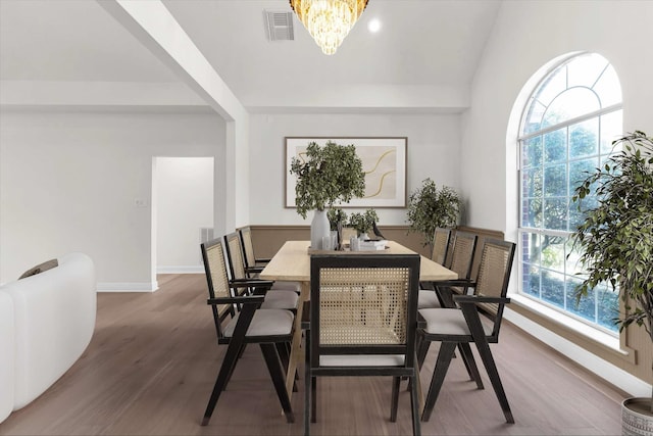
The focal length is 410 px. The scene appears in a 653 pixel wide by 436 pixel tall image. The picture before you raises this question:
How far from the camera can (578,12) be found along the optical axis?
120 inches

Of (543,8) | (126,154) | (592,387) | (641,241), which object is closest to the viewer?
(641,241)

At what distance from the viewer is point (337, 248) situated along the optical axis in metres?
3.08

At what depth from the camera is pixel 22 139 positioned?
5.59m

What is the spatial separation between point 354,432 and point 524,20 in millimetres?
3841

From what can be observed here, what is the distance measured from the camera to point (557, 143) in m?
3.59

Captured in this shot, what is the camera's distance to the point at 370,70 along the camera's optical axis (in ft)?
16.6

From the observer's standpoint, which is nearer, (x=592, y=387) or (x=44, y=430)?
(x=44, y=430)

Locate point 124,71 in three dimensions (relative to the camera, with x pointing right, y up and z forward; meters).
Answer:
(-2.42, 1.76, 4.89)

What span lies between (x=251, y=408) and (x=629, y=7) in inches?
132

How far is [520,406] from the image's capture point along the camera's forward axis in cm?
236

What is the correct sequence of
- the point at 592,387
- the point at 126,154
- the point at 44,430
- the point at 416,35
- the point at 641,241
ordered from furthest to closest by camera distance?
the point at 126,154, the point at 416,35, the point at 592,387, the point at 44,430, the point at 641,241

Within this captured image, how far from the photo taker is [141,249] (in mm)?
5684

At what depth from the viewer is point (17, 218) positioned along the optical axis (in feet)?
18.4

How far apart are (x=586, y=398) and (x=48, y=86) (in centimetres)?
624

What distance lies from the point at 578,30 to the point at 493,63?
60.1 inches

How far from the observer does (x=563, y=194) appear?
3.47m

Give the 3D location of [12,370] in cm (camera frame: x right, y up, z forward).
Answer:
(-167, -81, 217)

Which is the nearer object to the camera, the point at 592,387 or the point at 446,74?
the point at 592,387

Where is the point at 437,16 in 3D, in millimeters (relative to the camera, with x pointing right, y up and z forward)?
(1216, 2207, 4461)

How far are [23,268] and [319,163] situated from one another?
16.5 feet

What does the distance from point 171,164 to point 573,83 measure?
5997 millimetres

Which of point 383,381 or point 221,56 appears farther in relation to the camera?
point 221,56
